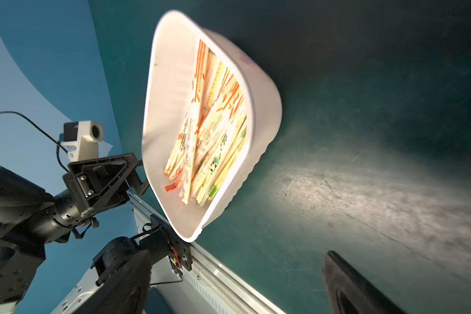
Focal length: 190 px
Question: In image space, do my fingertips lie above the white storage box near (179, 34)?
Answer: No.

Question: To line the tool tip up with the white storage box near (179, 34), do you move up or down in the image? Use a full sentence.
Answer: For the jaws to point directly at the white storage box, the camera frame direction is up.

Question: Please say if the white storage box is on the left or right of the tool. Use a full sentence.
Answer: To bring the tool in line with the white storage box, nudge it left.

